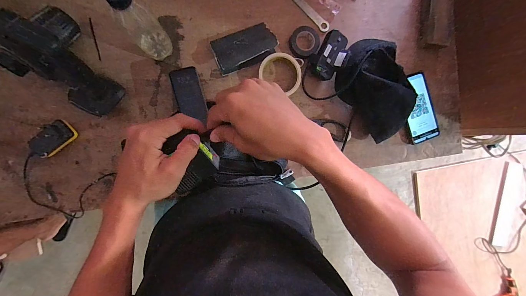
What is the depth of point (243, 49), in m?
0.46
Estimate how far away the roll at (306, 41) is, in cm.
50.0
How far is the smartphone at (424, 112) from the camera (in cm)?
54.6
